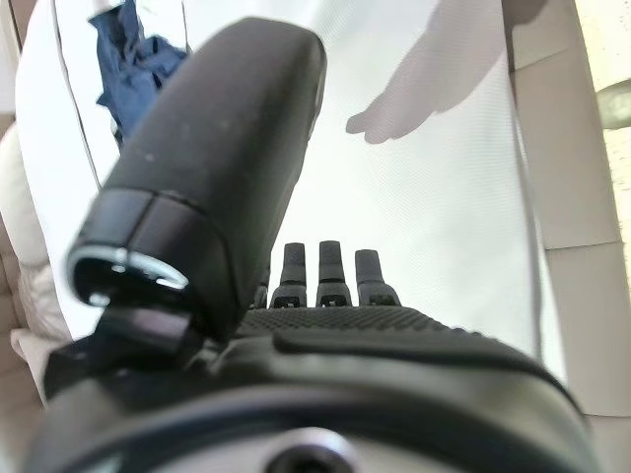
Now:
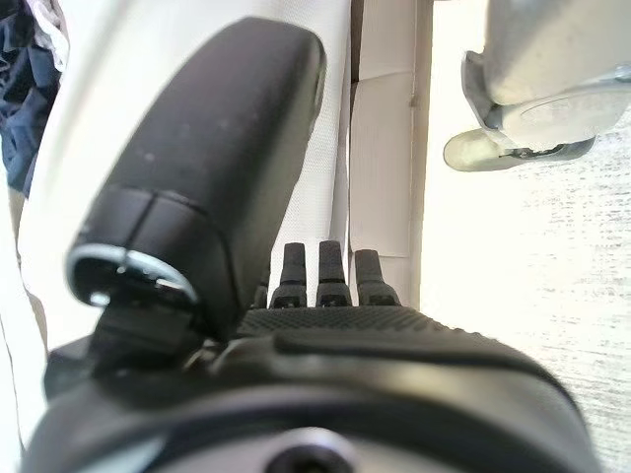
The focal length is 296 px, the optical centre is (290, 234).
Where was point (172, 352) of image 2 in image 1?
on the gripper
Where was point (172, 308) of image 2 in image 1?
on the gripper
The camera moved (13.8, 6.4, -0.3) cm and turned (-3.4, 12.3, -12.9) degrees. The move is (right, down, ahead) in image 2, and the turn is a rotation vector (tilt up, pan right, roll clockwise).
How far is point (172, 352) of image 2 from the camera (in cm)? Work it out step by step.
Match in image 1: it moves with the camera, so can't triangulate
Depth: about 5.2 cm
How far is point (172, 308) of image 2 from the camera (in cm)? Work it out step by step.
Match in image 1: it moves with the camera, so can't triangulate
Depth: about 5.5 cm
